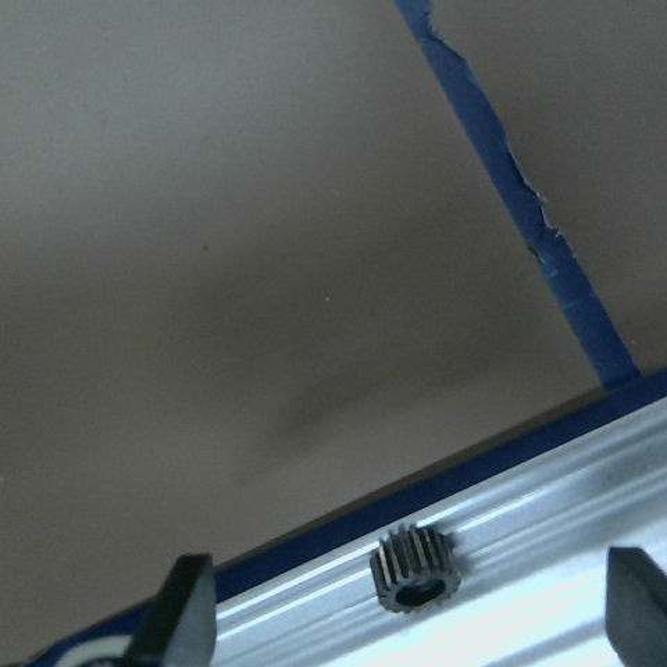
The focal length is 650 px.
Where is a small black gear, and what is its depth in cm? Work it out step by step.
Pixel: (413, 563)
Endpoints: (375, 580), (451, 554)
Size in the image = sqrt((451 - 375)^2 + (580 - 554)^2) = 80 px
Actual size: about 2.0 cm
Depth = focal length * actual size / size in the image = 650 * 2.0 / 80 = 16.2 cm
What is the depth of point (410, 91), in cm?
19.9
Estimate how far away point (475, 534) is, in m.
0.172
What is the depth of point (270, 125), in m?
0.208
